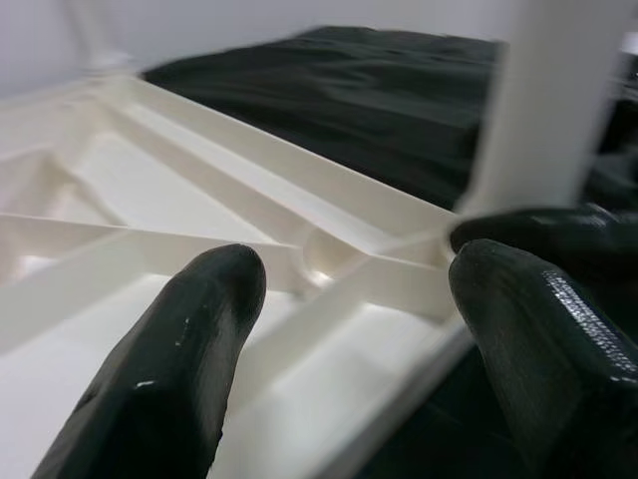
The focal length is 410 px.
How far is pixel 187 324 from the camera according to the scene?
2.46 inches

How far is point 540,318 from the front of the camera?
65 mm

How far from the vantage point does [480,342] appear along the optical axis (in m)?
0.089

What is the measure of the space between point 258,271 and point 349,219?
0.409ft

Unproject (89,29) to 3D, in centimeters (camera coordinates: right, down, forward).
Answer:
(-23.9, -21.7, 41.3)

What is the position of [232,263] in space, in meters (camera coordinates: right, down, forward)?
(-0.019, 0.005, 0.086)

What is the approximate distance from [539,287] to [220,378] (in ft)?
0.189

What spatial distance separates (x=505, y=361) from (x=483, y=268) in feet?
0.063

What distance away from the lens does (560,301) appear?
0.065 metres

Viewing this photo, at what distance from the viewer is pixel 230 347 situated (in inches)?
3.03

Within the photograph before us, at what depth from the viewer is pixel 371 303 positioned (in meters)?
0.173

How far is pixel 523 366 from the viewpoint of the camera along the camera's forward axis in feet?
0.227

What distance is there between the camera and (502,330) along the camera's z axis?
0.076m

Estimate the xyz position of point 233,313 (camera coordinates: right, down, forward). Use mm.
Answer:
(-17, 14, 79)

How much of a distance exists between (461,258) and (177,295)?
0.215 ft

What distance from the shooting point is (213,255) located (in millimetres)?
89
